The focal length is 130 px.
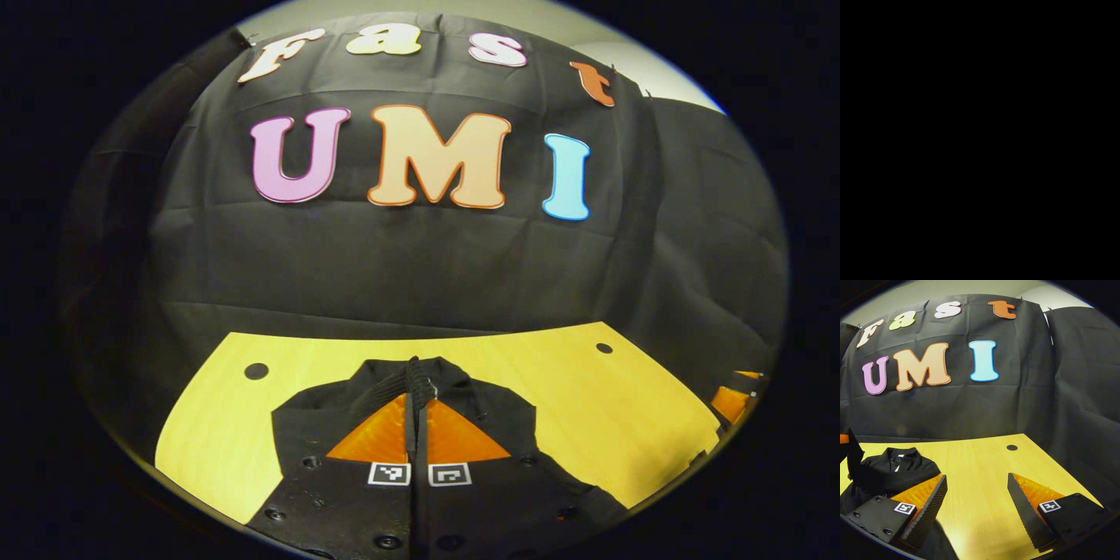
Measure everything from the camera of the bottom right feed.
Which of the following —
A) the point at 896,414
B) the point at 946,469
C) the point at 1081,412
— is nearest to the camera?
the point at 946,469

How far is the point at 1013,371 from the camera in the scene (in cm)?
72.4

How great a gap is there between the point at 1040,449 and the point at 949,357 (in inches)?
30.50

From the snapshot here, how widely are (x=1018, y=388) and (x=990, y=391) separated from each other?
0.589 feet

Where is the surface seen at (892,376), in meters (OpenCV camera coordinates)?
(-0.579, -0.356, 0.676)

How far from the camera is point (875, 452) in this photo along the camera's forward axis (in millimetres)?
524

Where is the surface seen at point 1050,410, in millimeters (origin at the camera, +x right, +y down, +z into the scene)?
(506, -92, 820)

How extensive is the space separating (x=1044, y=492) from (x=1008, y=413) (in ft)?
2.387

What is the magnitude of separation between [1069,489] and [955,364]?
0.880 meters

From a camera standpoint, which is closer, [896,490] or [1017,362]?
[896,490]

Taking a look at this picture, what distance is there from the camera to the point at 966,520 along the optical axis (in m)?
0.220

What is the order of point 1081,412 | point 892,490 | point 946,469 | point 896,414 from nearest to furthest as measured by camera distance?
point 892,490
point 946,469
point 1081,412
point 896,414

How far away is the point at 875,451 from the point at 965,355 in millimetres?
834

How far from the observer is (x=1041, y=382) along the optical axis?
75.7cm

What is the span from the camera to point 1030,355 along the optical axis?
0.700 metres

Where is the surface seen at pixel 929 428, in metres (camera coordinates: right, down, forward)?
(-0.333, 0.057, 0.807)

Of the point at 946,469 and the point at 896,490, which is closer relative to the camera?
the point at 896,490

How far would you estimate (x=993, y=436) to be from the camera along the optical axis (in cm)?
82.9

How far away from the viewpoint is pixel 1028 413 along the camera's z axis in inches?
31.75

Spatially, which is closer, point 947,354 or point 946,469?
point 946,469

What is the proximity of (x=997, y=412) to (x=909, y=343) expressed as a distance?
809mm

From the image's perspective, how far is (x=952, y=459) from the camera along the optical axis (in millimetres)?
519

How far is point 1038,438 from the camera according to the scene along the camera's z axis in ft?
2.862
